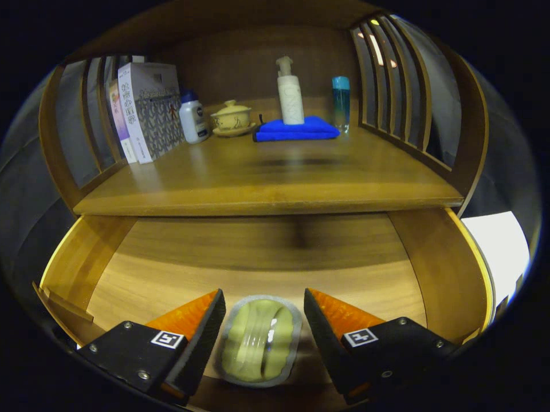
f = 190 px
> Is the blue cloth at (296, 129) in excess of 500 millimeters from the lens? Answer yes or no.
no
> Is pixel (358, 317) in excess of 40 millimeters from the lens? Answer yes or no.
yes
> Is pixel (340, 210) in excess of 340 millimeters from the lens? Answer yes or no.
no
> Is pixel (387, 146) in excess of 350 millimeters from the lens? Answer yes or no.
no
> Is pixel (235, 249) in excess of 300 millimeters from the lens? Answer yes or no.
no
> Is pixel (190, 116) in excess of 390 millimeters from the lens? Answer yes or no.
no
